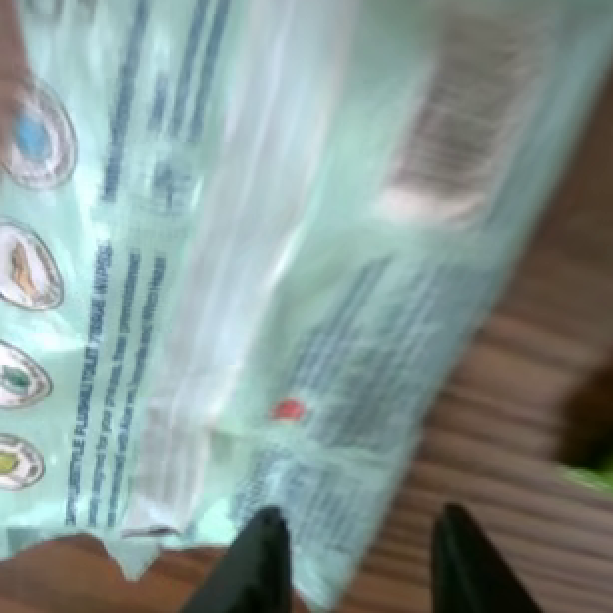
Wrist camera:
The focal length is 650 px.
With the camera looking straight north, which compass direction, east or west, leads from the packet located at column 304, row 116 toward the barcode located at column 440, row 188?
east
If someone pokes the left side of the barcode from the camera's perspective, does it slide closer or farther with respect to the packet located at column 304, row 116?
farther
